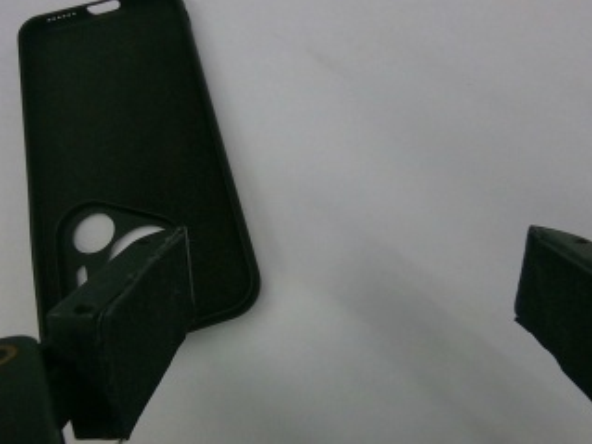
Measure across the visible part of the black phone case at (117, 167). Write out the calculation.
Real span ≈ 8.7 cm
Edge pixels: (28, 177), (225, 156)
Span in pixels = sqrt((225 - 28)^2 + (177 - 156)^2) = 198 px
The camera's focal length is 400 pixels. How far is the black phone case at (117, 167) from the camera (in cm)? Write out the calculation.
Depth = focal length * real span / span in pixels = 400 * 8.7 / 198 = 17.6 cm
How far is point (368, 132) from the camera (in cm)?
18.0
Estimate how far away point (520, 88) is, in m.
0.186
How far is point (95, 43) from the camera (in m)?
0.197
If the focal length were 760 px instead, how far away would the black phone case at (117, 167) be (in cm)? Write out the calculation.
Depth = focal length * real span / span in pixels = 760 * 8.7 / 198 = 33.4 cm
